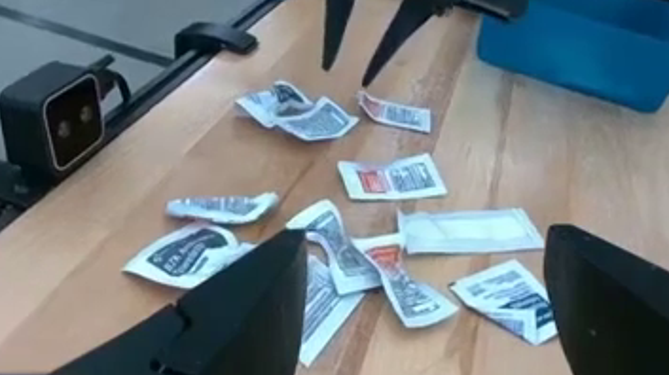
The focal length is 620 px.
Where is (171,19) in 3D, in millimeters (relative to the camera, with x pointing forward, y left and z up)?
(2228, 587, 608)

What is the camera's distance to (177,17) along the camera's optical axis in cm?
224.7

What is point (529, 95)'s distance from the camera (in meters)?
0.51

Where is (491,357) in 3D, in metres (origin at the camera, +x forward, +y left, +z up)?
(0.287, -0.073, -0.078)

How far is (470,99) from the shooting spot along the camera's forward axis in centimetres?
48.7

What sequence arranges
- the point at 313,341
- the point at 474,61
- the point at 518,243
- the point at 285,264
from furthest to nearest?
the point at 474,61 > the point at 518,243 > the point at 313,341 > the point at 285,264

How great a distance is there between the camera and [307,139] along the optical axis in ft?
1.29

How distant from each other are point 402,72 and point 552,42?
0.431 feet

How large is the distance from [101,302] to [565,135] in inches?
13.58

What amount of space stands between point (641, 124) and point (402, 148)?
22.7 centimetres

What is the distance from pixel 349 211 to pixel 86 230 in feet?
0.45

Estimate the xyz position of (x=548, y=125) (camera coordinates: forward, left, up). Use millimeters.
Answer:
(473, -168, 48)

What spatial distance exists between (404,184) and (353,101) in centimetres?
10.1

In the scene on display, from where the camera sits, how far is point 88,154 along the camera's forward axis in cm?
34.9

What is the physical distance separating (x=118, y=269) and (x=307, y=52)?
270 millimetres

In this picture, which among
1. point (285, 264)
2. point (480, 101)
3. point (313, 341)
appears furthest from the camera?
point (480, 101)

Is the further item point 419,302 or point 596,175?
point 596,175

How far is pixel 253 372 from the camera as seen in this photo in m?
0.08

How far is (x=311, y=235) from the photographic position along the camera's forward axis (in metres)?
0.33

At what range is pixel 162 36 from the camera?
82.99 inches

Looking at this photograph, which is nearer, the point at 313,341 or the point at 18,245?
the point at 313,341

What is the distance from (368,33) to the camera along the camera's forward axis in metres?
0.56

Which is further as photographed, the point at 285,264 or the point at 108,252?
the point at 108,252
